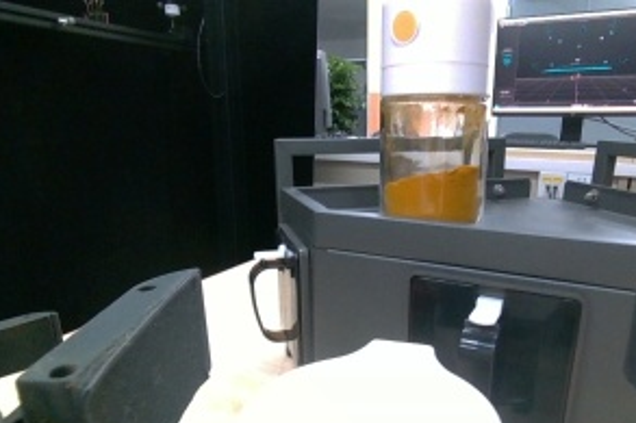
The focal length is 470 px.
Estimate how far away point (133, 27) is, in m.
1.39
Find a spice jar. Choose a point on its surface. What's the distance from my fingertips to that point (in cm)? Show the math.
Where the fingertips would meet: at (410, 287), depth: about 11.2 cm
Spice jar: at (435, 31), depth: about 22.2 cm
Forward = object depth - fingertip depth = 22.2 - 11.2 = 11.0 cm
Right of the fingertips: about 2.1 cm
Down from the fingertips: about -11.5 cm
Distance = sqrt(forward^2 + right^2 + down^2) = sqrt(11.0^2 + 2.1^2 + (-11.5)^2) = 16.1 cm
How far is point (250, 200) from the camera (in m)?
1.67
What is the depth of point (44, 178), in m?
1.22
